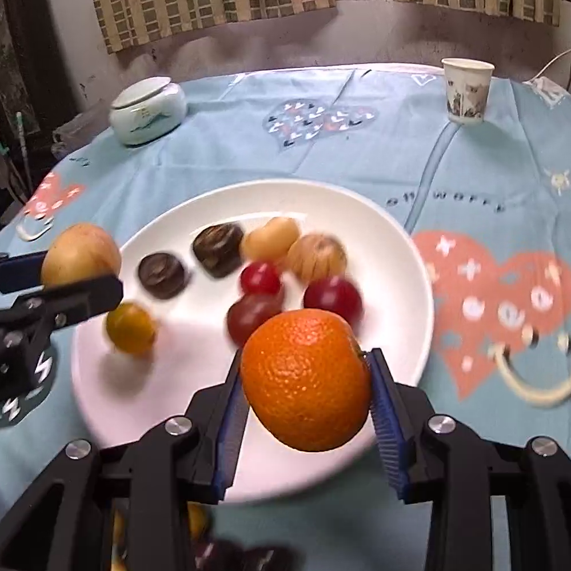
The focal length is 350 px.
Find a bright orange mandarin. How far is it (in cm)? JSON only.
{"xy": [304, 375], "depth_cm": 9.1}
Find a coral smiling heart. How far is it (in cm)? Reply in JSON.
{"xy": [520, 300], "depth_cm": 22.4}
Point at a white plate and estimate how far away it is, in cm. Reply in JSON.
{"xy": [123, 395], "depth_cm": 20.8}
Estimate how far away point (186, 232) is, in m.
0.298
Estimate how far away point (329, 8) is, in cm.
86.0
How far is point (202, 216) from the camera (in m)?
0.302
